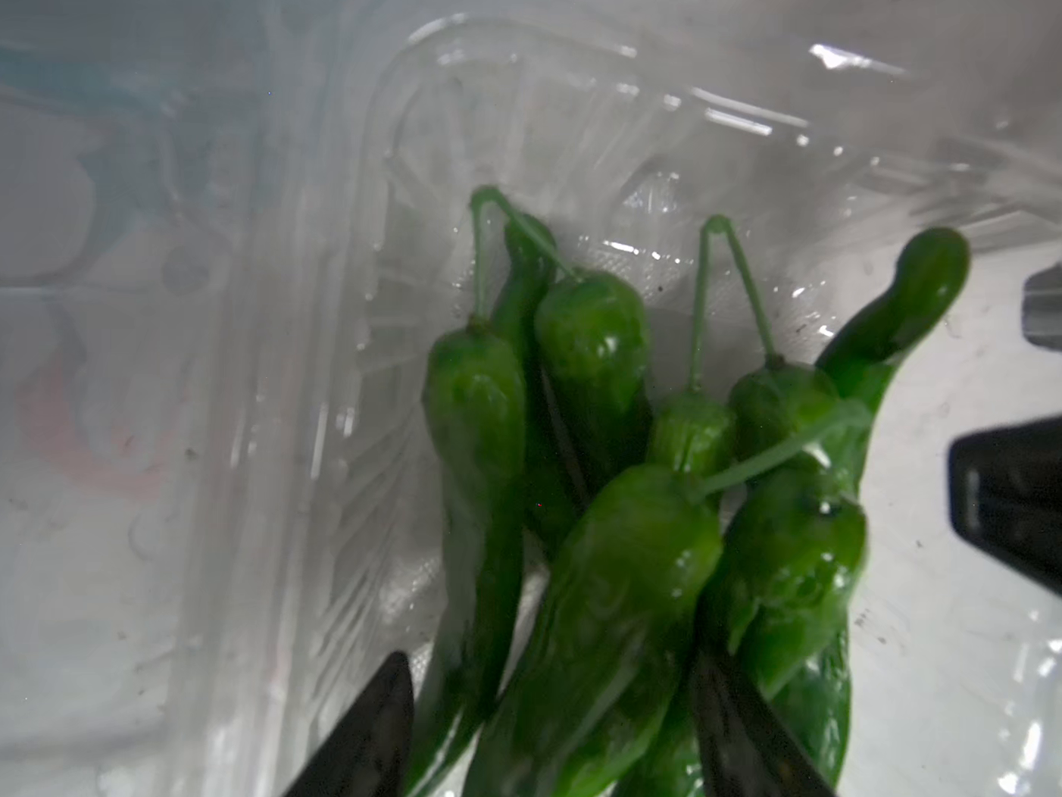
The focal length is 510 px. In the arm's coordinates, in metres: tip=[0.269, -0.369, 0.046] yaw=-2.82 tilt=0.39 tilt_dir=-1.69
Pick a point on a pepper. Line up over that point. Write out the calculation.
Pepper: pixel (454, 706)
Where the gripper would land: (545, 675)
Gap right in the image ≈ -0.017 m
Gap up in the image ≈ -0.004 m
Image right, in the arm's axes = (cos(yaw), sin(yaw)) = (cos(-2.82), sin(-2.82)) = (-0.949, -0.316)
Image up, in the arm's axes = (-sin(yaw), cos(yaw)) = (0.316, -0.949)
Move = gap right * image right + gap up * image up = -0.017 * (-0.949, -0.316) + (-0.004) * (0.316, -0.949) = (0.015, 0.009) m
Target = tip + move = (0.269, -0.369) + (0.015, 0.009) = (0.284, -0.360) m
Distance to move = sqrt(0.015^2 + 0.009^2) = 0.017 m
Lined up before the move (within 0.02 m)? 0.017 < 0.02, so yes
